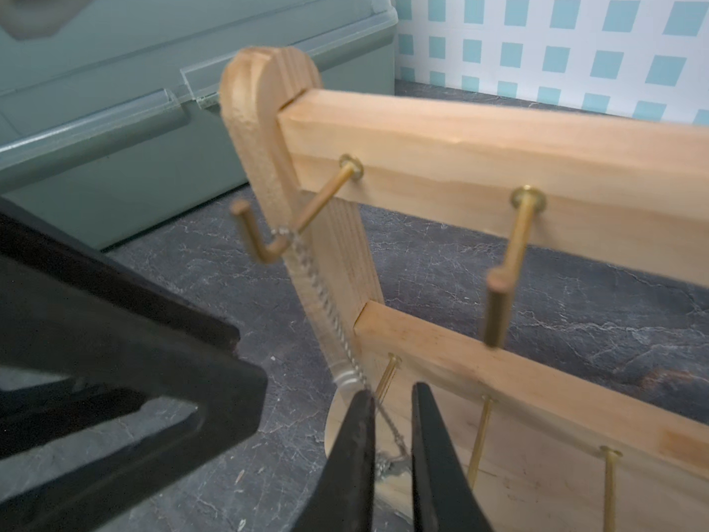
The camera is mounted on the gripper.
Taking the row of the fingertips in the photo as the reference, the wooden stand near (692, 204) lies above it.
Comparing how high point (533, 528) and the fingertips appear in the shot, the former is lower.
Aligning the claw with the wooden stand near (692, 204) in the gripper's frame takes 47 millimeters to the right and 67 millimeters up.
